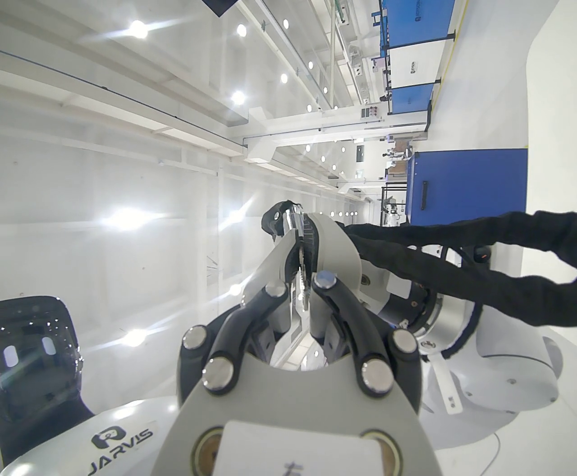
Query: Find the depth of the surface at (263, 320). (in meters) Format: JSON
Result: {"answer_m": 0.083}
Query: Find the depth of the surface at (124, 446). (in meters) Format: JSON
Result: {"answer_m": 0.211}
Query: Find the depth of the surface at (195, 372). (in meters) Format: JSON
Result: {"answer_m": 0.066}
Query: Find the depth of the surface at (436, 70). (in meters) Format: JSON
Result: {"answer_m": 3.854}
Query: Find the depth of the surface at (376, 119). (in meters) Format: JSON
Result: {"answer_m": 4.895}
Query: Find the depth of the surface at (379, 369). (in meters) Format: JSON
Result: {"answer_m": 0.061}
